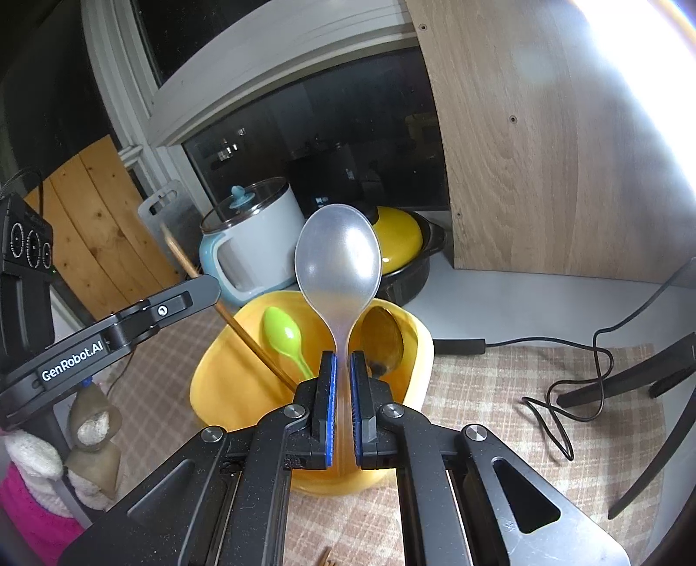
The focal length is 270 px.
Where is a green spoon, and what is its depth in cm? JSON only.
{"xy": [281, 331], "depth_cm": 20.0}
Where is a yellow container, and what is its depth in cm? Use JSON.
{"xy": [235, 390], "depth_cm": 17.8}
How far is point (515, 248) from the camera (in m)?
0.298
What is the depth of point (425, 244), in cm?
30.0
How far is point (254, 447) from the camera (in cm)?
6.0
